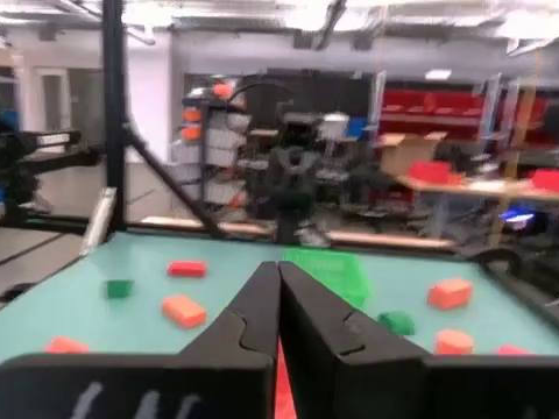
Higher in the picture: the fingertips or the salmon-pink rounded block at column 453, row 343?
the fingertips
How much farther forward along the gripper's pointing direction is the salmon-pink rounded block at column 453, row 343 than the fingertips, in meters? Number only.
0.190
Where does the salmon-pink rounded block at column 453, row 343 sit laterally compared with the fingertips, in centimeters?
right 19.2
